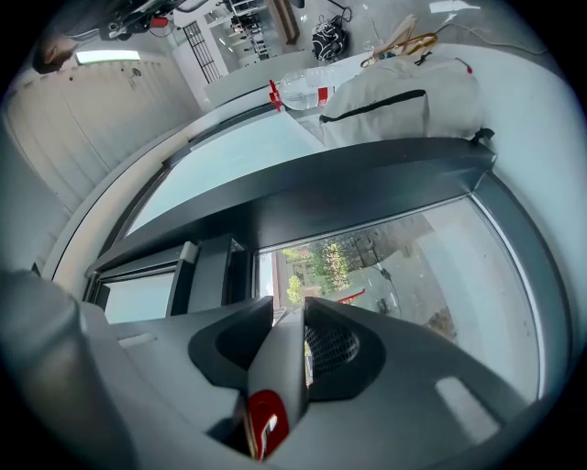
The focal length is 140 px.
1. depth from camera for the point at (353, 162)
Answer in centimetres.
The depth is 16.6 centimetres.
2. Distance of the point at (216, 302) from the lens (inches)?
Around 5.9 inches.
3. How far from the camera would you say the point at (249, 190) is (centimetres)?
I'd say 18.3 centimetres.
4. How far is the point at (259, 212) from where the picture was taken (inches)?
I'd say 7.4 inches.
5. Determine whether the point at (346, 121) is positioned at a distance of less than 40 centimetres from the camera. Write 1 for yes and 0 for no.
1
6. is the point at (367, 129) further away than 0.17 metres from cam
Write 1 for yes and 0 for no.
1
